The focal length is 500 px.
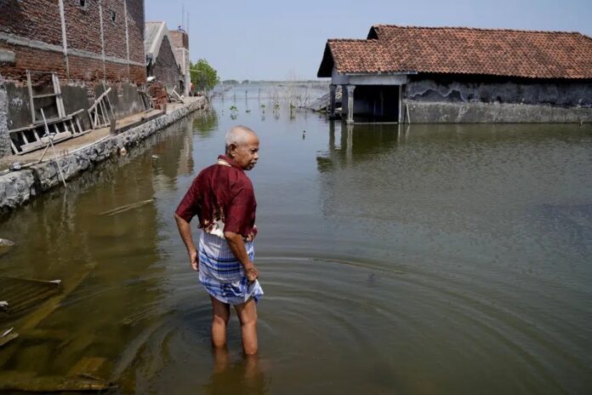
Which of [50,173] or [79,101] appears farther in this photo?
[79,101]

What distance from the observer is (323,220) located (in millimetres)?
7246

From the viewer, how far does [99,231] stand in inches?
263

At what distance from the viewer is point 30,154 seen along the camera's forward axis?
9750mm

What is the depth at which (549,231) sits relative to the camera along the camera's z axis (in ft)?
22.0

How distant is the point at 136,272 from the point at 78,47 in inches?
458

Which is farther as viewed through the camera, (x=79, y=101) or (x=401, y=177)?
(x=79, y=101)

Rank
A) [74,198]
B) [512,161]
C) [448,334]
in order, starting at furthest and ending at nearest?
[512,161] > [74,198] > [448,334]

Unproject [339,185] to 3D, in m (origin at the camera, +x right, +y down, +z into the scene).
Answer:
(0.85, -0.24, 9.73)

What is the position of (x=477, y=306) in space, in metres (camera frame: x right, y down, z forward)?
(1.62, 0.98, 4.46)

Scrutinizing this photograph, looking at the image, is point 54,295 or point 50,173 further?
point 50,173

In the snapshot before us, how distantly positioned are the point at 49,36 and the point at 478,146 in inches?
479

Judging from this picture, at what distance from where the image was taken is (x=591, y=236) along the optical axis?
6.50 meters

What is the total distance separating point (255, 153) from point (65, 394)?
1891 millimetres

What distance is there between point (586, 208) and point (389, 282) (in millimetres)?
4675

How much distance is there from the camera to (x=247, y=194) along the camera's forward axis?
2.99 meters

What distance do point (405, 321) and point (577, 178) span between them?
793 cm

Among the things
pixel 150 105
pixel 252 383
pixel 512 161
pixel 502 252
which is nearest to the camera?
pixel 252 383

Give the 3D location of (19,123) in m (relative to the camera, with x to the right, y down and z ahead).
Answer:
(-5.80, -1.55, 10.48)

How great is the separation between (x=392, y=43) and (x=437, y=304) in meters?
20.0

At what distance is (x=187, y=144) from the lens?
53.9 feet

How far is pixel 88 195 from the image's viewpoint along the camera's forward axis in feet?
29.1

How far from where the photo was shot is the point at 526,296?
15.4ft
